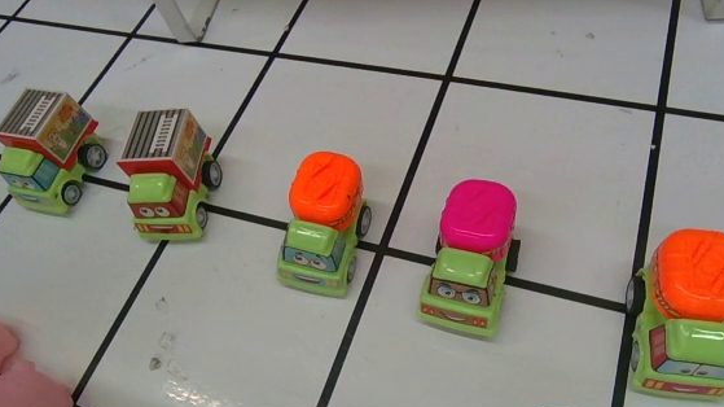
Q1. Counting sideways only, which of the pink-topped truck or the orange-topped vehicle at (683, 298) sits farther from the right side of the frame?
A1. the pink-topped truck

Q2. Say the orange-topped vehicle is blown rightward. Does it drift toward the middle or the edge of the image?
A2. the edge

